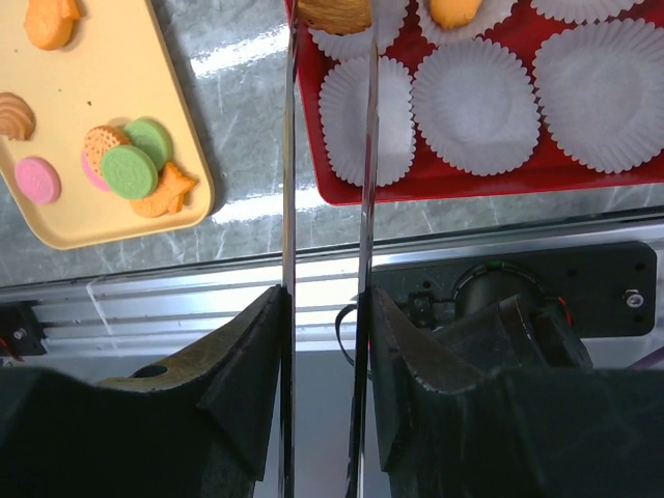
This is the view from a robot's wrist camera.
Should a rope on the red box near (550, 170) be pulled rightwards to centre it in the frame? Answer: no
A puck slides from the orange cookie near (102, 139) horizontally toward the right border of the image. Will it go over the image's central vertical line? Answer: yes
